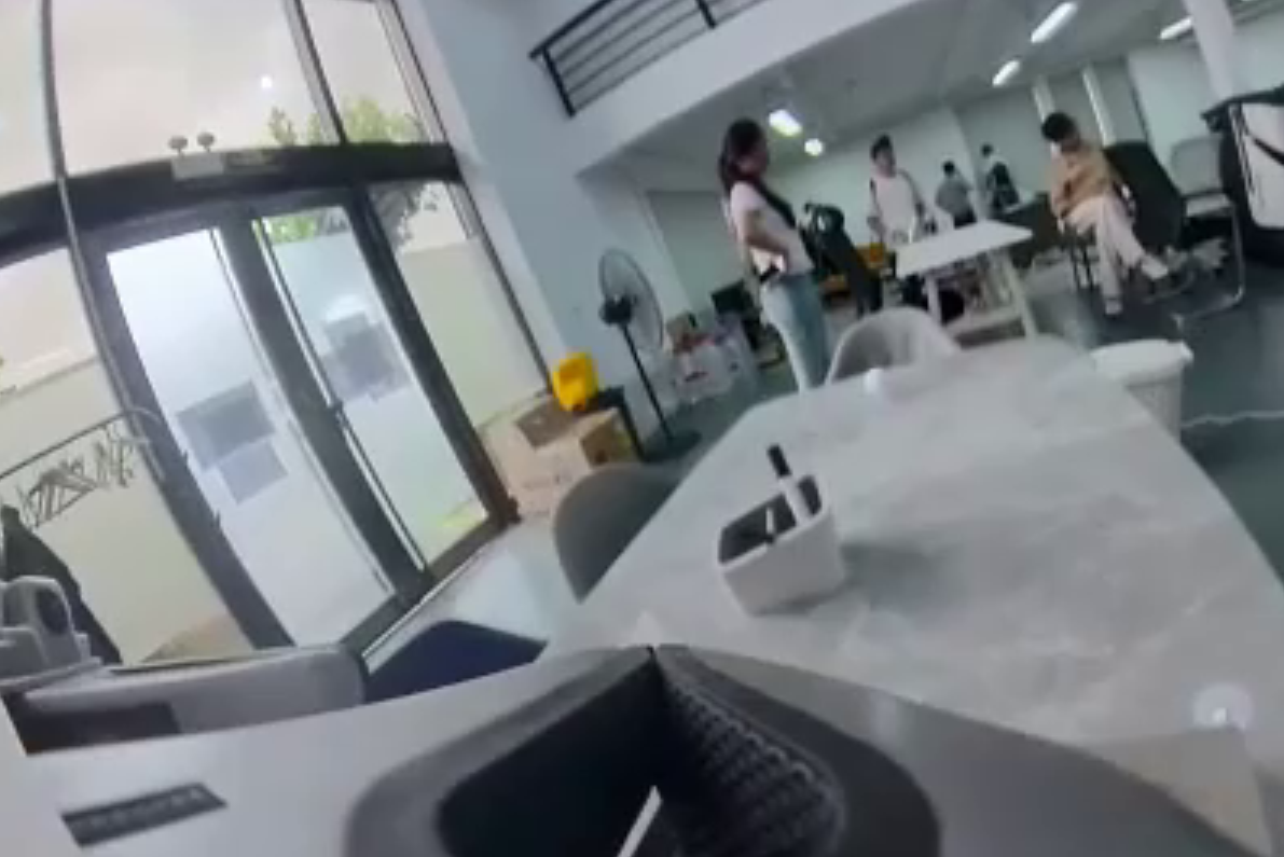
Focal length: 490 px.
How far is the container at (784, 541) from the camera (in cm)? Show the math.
True span ≈ 10.8 cm
Edge pixels: (724, 581), (831, 527)
Apparent span = sqrt((831 - 724)^2 + (581 - 527)^2) = 120 px
Distance from the camera = focal length * true span / apparent span = 490 * 10.8 / 120 = 44.1 cm
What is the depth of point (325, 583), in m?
2.065
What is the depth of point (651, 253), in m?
4.979
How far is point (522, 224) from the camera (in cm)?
346.3
